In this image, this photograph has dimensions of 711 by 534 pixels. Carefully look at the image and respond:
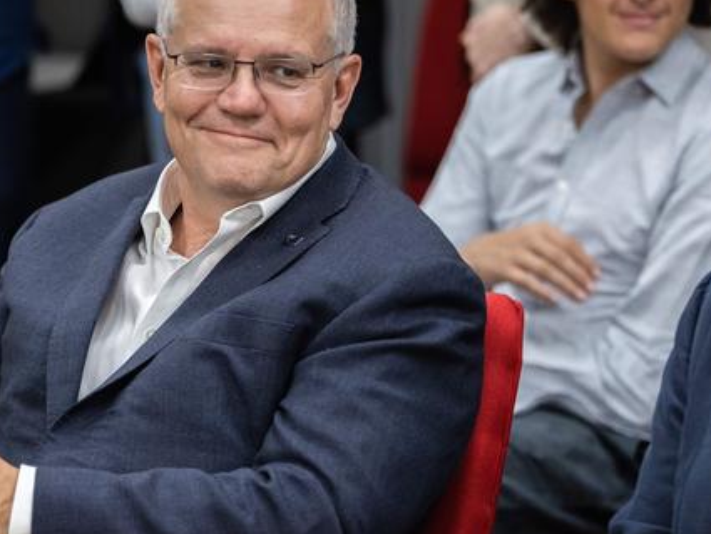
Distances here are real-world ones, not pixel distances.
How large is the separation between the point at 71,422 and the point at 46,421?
8 cm

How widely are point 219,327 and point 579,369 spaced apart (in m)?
1.22

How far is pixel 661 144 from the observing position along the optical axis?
4436 millimetres

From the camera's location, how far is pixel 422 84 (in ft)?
19.9

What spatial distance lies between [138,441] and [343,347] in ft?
0.86

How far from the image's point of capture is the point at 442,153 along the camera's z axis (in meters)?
6.01

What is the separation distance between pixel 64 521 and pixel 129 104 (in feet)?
13.0

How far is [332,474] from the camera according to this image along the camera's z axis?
3.05 metres

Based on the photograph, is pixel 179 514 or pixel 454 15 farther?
pixel 454 15

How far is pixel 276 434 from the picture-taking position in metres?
3.14

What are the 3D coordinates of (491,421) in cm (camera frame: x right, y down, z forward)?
(15, 17, 328)

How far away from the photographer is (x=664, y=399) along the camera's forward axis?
3391 mm

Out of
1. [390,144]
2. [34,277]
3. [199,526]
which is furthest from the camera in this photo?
[390,144]

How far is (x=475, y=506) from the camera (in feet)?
10.7

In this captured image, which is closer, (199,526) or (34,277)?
(199,526)

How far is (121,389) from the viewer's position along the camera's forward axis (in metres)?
3.29

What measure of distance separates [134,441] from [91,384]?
0.80 feet

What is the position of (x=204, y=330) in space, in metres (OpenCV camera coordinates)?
(-0.17, 0.07, 3.24)

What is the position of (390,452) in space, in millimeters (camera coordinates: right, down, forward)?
(37, 197, 3093)

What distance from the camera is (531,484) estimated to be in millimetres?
4205

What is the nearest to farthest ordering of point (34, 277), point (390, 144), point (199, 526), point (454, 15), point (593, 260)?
1. point (199, 526)
2. point (34, 277)
3. point (593, 260)
4. point (454, 15)
5. point (390, 144)

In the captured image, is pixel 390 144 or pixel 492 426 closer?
pixel 492 426

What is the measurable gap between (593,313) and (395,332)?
129cm
